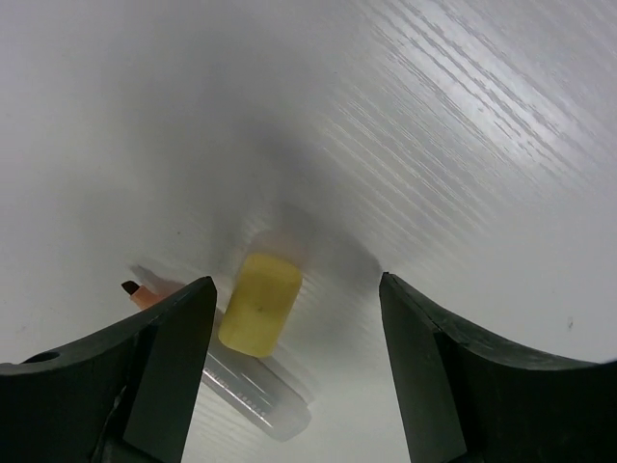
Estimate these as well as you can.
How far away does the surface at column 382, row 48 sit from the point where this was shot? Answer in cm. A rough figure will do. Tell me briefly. About 12 centimetres.
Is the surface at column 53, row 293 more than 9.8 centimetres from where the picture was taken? yes
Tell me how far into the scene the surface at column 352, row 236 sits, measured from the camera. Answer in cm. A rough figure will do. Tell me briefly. Around 15 centimetres.
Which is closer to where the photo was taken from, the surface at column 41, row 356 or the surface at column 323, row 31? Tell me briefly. Should be the surface at column 41, row 356.
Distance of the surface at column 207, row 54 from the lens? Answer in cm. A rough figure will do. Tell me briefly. 13 centimetres from the camera.
